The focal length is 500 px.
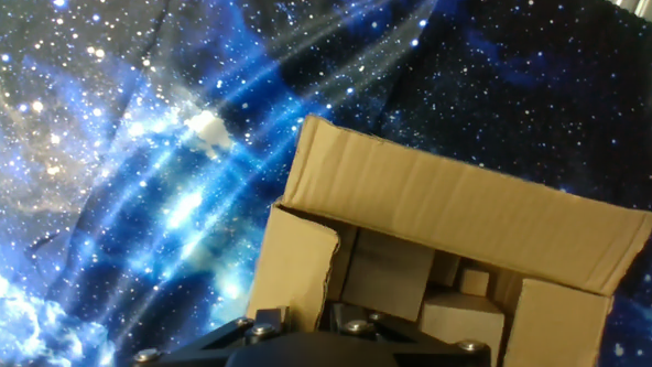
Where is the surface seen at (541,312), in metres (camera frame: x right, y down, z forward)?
(0.125, 0.075, 0.294)

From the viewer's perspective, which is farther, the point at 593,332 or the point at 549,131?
the point at 549,131

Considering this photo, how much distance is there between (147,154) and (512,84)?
320 millimetres

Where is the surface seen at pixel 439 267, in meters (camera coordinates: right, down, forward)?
(0.091, 0.067, 0.400)

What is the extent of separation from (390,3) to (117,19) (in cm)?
23.2

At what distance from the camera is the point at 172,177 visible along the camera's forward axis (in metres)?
0.421

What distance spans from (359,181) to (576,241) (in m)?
0.126

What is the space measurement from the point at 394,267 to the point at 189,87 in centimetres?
22.7

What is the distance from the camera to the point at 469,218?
28.1 cm

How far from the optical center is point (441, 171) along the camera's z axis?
0.883 ft

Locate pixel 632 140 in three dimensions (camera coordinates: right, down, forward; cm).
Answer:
(26.7, -3.7, 43.9)

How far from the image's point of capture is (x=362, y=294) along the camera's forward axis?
368mm

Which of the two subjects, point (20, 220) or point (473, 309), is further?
point (20, 220)

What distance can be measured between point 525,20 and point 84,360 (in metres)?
0.477

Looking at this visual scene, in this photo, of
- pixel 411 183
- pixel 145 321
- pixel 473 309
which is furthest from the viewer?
pixel 145 321

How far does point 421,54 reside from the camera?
426mm

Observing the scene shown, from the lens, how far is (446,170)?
10.57 inches

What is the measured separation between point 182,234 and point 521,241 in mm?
269

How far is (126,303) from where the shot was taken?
421 millimetres

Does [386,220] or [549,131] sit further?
[549,131]

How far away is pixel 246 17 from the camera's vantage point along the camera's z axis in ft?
1.392

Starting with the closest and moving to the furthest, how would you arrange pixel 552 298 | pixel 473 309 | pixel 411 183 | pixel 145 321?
pixel 411 183 → pixel 552 298 → pixel 473 309 → pixel 145 321

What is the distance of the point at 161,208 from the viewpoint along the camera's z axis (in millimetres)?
421
